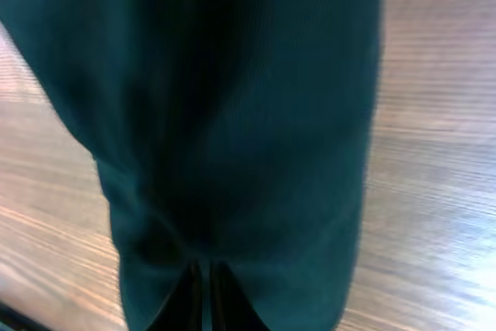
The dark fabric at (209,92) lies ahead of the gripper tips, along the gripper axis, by 78 millimetres.
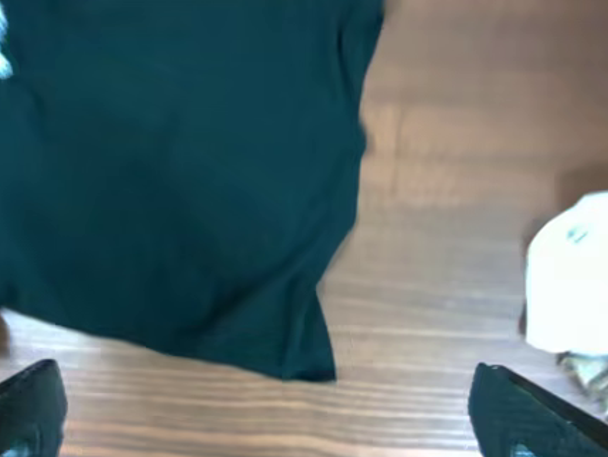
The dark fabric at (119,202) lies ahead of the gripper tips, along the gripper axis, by 359 millimetres.
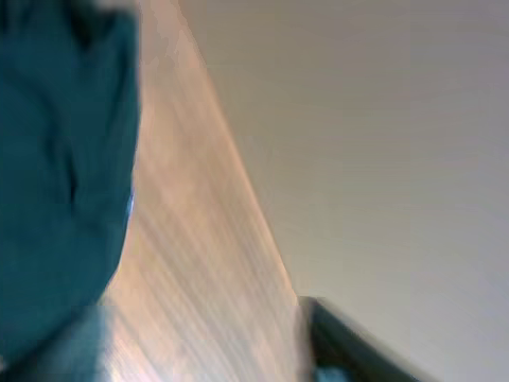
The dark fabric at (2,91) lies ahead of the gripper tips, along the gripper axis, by 243 millimetres.
